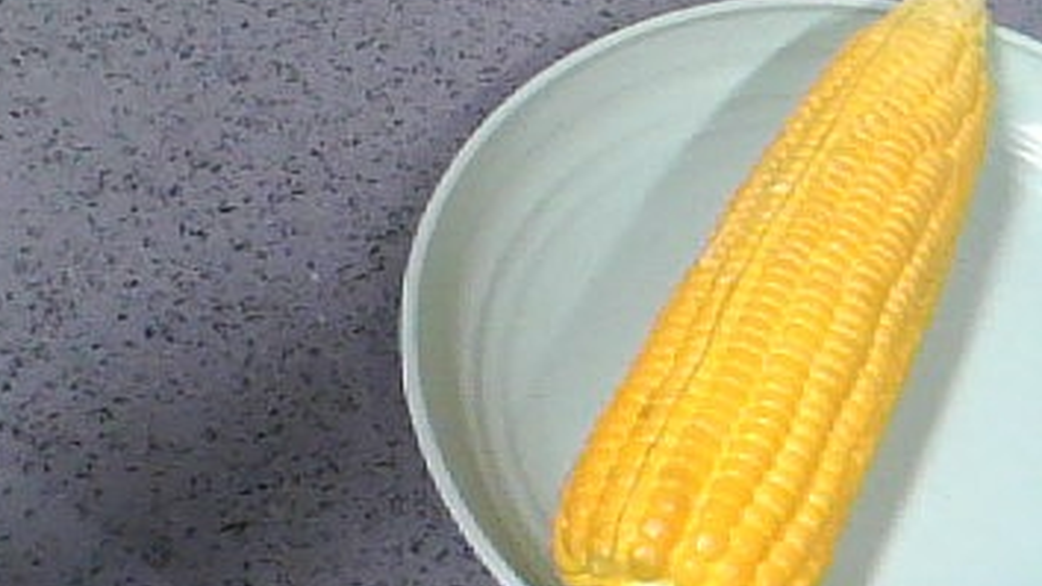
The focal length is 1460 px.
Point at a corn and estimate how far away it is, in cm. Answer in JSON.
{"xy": [710, 487], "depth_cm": 26.0}
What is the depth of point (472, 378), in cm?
30.3
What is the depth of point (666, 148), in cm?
34.8
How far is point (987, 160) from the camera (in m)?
0.355
